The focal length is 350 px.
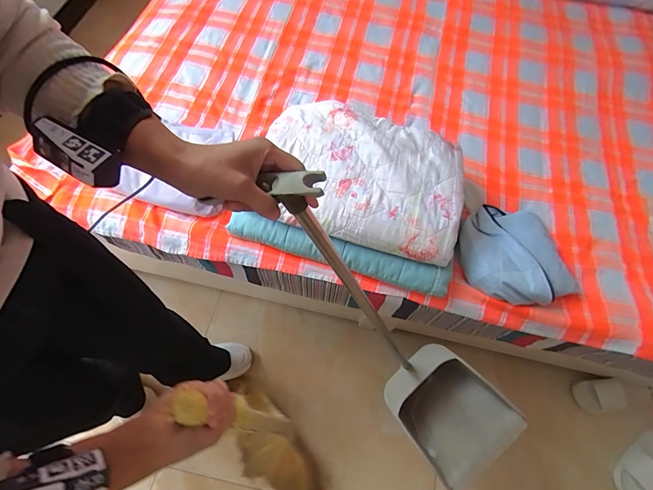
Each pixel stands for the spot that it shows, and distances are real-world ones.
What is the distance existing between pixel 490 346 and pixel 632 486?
512mm

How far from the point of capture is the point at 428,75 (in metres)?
1.14

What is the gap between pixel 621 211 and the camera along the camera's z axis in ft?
2.98

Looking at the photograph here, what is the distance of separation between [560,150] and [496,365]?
709 millimetres

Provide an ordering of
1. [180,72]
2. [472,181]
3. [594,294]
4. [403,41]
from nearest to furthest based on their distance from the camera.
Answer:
[594,294] → [472,181] → [180,72] → [403,41]

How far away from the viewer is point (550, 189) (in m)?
0.93

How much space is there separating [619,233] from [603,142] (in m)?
0.29

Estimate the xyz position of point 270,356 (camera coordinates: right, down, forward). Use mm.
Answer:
(-192, 387, 1196)

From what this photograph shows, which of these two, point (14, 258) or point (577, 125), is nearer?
point (14, 258)

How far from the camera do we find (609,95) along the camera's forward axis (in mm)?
1075

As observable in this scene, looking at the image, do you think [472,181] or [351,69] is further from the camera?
[351,69]

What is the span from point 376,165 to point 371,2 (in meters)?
0.84

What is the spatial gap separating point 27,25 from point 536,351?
4.513 ft

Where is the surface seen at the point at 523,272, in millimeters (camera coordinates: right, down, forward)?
(420, 60, 740)

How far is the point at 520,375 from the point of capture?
3.787 feet

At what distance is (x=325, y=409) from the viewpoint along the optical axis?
44.98 inches

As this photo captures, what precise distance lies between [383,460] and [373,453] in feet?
0.12

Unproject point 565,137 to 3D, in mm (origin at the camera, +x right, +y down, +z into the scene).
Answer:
(695, -312, 1008)

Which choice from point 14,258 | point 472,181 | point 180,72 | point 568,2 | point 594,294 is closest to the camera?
point 14,258

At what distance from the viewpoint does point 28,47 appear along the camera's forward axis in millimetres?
284

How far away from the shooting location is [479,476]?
3.408 feet

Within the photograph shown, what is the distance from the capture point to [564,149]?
3.251 ft
